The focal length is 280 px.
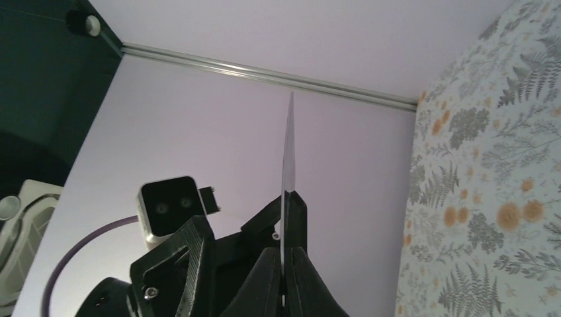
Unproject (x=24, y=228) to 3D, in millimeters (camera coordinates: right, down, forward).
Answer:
(-1789, 473, 1958)

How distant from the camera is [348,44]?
2.299 ft

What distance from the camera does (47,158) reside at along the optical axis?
2159 mm

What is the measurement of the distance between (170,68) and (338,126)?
0.560 m

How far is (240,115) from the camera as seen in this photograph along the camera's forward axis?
862 millimetres

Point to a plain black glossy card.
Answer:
(288, 165)

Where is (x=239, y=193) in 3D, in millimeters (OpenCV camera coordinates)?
(-118, 90, 800)

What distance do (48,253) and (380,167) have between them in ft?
3.080

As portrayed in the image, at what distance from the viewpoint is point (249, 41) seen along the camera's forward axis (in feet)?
2.538

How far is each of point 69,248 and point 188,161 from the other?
15.04 inches

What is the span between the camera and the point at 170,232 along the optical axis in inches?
7.99

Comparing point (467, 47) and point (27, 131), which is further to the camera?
point (27, 131)

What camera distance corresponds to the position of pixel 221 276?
188 mm

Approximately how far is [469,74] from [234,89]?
0.617 metres

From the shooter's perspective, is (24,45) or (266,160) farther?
(24,45)

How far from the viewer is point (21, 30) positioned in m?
2.114

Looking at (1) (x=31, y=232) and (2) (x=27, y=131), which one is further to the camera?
(2) (x=27, y=131)

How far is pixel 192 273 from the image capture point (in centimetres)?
12.6
